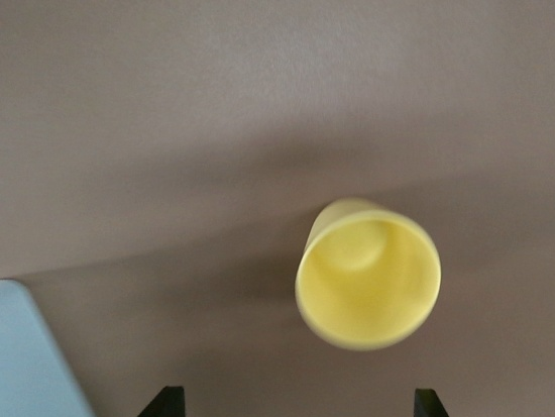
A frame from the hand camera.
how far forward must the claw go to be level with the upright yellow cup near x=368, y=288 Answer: 0.113m from the fingertips.
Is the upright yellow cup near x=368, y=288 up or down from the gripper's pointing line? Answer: It's up in the gripper's frame.
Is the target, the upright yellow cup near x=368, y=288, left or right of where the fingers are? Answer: That's right.
